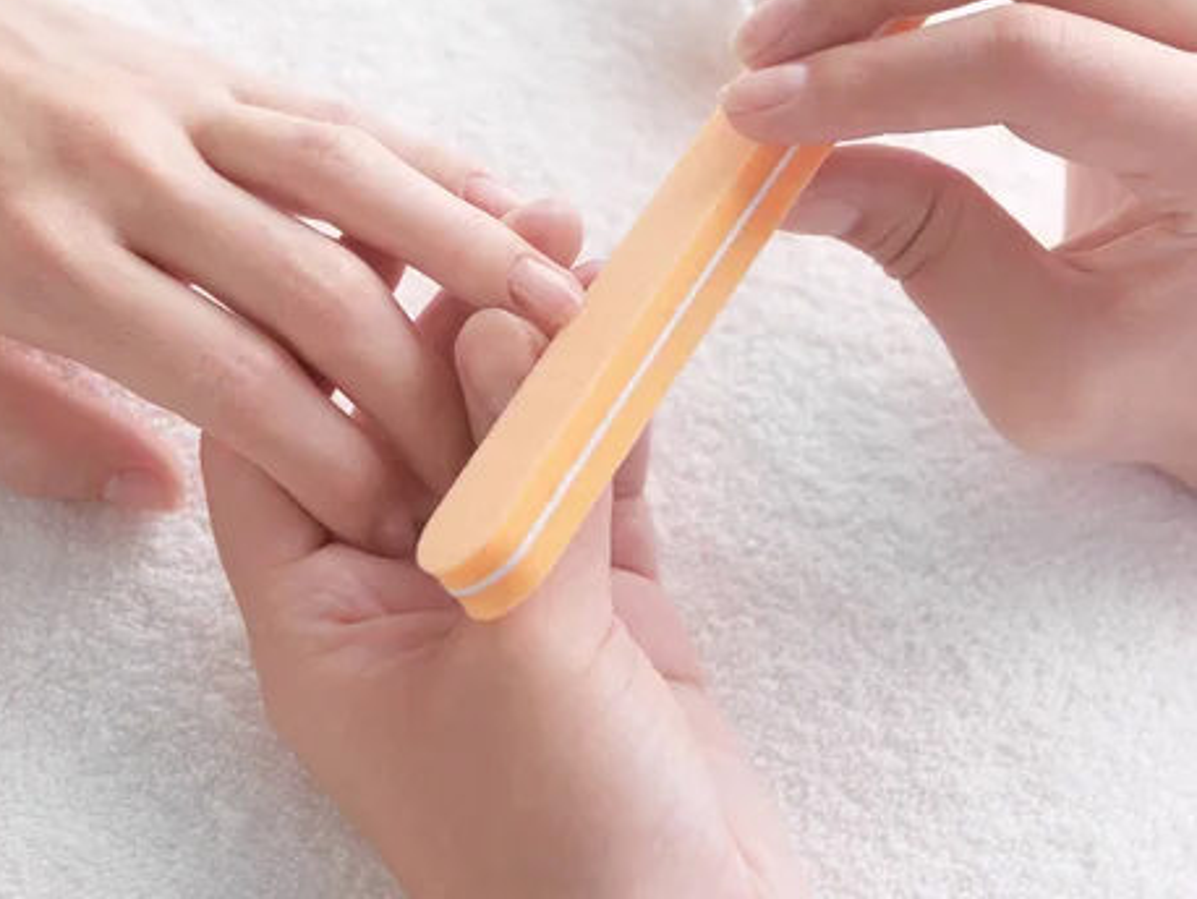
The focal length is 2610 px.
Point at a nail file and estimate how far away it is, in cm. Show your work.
Position in the image: (612, 369)
Endpoints: (456, 594), (900, 24)
Apparent span = √((900 - 456)² + (594 - 24)²) = 723 px
Actual span ≈ 8.8 cm
Depth = focal length × actual span / apparent span = 2610 × 8.8 / 723 = 31.8 cm
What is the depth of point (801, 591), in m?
0.39
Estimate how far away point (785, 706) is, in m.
0.38
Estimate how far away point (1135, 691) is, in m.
0.39
